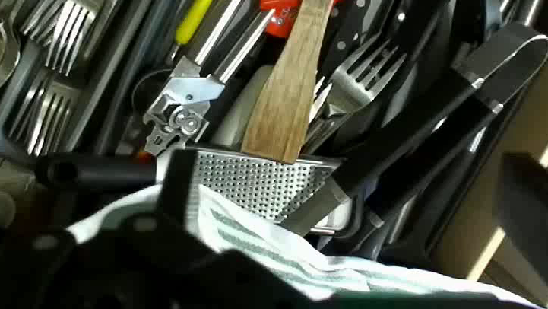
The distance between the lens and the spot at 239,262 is 3.8 inches.
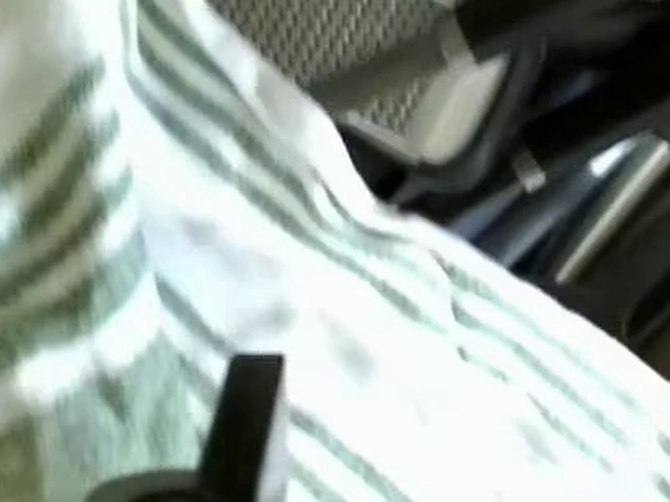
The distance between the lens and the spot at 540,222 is 17.3 inches.
